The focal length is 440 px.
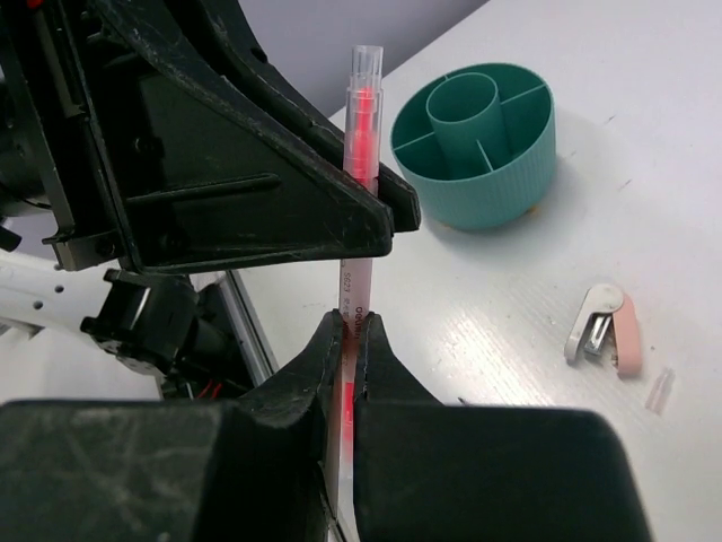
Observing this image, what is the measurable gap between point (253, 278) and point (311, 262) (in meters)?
0.08

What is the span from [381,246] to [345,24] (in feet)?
2.00

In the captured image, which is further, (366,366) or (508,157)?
(508,157)

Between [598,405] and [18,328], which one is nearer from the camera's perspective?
[598,405]

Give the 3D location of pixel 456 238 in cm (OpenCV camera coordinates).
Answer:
(8.8, -3.0, 45.6)

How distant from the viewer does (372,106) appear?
0.12 meters

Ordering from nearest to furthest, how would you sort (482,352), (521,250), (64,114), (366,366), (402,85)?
1. (366,366)
2. (64,114)
3. (482,352)
4. (521,250)
5. (402,85)

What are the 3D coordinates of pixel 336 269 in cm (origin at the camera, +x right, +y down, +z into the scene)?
(-3.8, 0.2, 49.7)

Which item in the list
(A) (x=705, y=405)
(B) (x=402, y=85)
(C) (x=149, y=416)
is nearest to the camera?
(C) (x=149, y=416)

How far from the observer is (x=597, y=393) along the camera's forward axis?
0.34 meters

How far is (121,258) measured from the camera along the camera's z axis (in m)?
0.14

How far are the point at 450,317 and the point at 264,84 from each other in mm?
312

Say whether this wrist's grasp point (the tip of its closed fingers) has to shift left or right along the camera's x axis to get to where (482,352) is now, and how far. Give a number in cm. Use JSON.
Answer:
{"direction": "right", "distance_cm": 10.3}

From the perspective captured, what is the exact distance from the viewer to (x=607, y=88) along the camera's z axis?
0.48 m

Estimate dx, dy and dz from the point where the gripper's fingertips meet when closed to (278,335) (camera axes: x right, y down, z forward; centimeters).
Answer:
(-9.5, 5.5, 33.4)

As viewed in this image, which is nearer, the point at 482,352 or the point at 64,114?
the point at 64,114

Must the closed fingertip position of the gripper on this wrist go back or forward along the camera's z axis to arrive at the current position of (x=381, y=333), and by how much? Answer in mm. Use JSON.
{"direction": "back", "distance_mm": 27}

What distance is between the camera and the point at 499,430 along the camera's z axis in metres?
0.03

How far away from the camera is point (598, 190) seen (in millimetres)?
423

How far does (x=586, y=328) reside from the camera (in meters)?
0.34

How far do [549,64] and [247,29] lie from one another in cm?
48.4

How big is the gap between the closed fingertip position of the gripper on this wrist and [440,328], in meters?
0.28

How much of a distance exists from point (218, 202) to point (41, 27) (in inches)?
2.74

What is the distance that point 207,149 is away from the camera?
12.9 cm

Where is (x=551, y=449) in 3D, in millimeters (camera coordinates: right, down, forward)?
(13, 13, 31)

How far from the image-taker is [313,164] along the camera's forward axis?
0.390 feet

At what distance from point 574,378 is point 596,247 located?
0.12 meters
